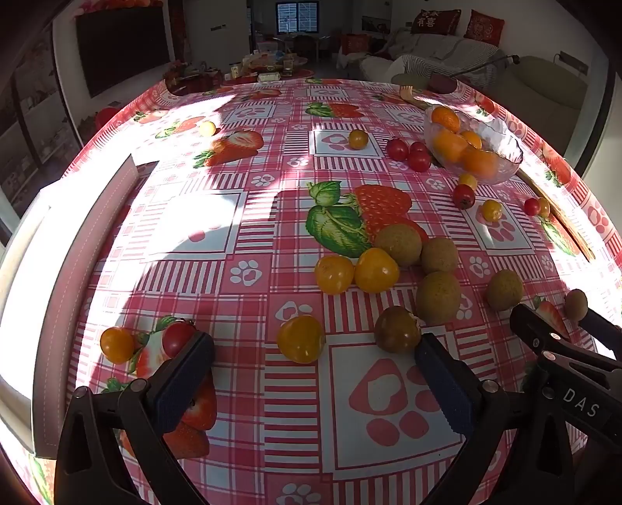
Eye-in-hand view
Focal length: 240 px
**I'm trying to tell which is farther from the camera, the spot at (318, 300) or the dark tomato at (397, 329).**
spot at (318, 300)

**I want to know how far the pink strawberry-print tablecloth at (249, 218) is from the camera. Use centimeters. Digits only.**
16.3

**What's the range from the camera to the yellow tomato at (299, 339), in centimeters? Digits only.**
9.8

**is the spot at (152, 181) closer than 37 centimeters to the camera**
yes

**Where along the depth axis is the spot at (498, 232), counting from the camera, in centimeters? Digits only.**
16.0

